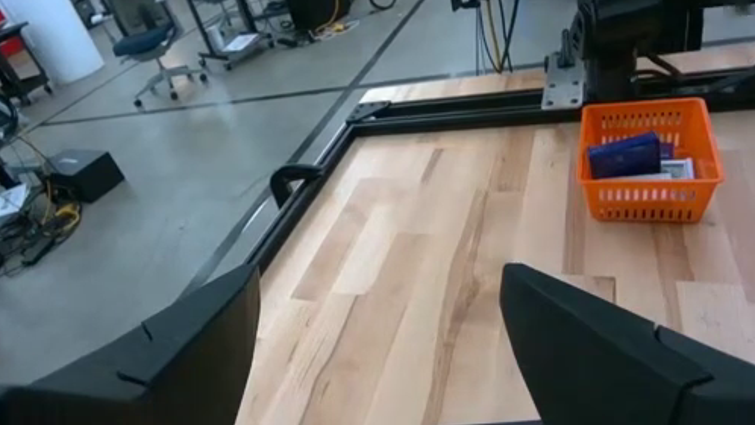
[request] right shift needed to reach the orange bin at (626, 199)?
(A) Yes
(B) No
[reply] A
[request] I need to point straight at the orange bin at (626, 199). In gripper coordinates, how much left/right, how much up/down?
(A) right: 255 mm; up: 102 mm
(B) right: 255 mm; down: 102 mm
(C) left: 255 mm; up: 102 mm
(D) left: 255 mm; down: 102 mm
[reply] B
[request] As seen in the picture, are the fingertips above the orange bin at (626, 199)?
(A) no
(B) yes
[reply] A
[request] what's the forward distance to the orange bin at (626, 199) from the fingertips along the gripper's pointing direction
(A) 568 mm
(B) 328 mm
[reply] B
